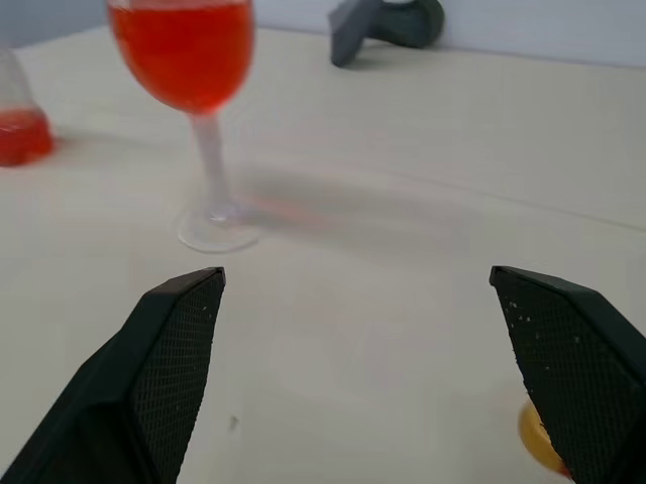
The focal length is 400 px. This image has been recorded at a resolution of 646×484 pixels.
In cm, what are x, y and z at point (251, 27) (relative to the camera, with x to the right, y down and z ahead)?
(-3.9, -12.8, 23.2)

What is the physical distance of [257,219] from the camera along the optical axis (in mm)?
324

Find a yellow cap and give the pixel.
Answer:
(537,440)

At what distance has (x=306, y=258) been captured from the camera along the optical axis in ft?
0.95

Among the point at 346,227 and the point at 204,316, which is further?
the point at 346,227

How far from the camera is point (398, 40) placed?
1.961 feet

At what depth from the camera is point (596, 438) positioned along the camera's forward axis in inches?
2.59

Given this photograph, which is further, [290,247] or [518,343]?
[290,247]

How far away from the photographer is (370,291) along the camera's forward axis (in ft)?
0.87

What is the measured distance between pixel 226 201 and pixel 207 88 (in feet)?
0.36

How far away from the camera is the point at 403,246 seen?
296 mm

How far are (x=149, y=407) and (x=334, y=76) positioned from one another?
23.06 inches

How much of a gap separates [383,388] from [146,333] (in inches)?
6.74

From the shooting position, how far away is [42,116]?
394 mm

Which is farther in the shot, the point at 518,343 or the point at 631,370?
the point at 518,343

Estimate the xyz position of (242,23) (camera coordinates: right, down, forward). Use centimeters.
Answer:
(-4.2, -12.5, 22.1)

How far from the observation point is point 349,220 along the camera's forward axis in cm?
32.2

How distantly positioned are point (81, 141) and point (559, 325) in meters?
0.48
